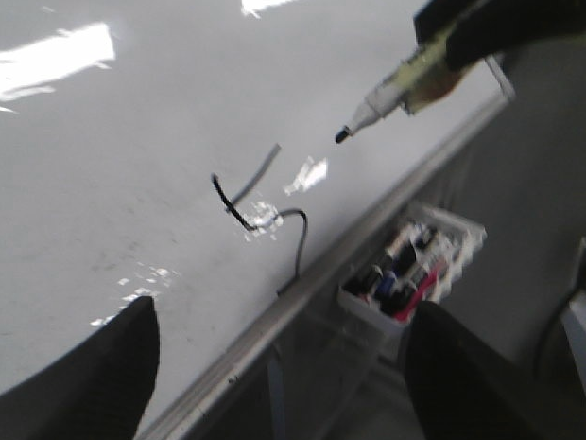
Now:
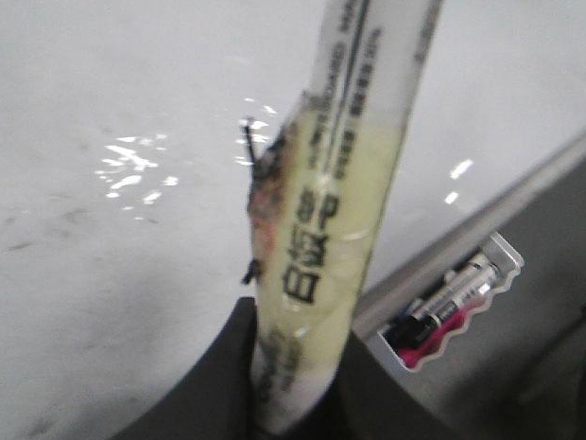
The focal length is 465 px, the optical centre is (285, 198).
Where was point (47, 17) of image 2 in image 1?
[94, 151]
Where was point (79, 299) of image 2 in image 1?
[150, 288]
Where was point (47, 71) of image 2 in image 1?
[101, 177]
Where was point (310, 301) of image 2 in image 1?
moved
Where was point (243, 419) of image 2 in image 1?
on the gripper
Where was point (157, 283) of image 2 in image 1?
[189, 272]
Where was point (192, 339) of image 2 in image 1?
[219, 301]
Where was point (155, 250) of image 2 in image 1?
[182, 254]
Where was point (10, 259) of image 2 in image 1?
[110, 273]
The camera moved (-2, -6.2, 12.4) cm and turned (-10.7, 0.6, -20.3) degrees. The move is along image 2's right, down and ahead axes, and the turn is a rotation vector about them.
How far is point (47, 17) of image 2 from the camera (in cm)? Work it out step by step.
Match in image 1: (94, 151)
Lens distortion: small
With the camera's turn undone = (94, 151) rotated by (10.7, -0.6, 20.3) degrees = (124, -7)
Shift in x = 124 - 47 = 77 px
Pixels from centre = 124 - 285 = -161 px
Depth = (focal length · move right - pixels from centre · move ahead) / shift = (465 · (-2) - (-161) · 12.4) / 77 = (-930 - (-1996.4)) / 77 = 1066.4 / 77 = 13.8 cm
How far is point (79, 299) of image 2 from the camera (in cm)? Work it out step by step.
Match in image 1: (150, 288)
Lens distortion: small
With the camera's turn undone = (150, 288) rotated by (10.7, -0.6, 20.3) degrees = (138, 149)
Shift in y = 149 - 299 = -150 px
Pixels from centre = 149 - 198 = -49 px
Depth = (focal length · move down - pixels from centre · move ahead) / shift = (465 · (-6.2) - (-49) · 12.4) / (-150) = (-2883 - (-607.6)) / (-150) = -2275.4 / (-150) = 15.2 cm
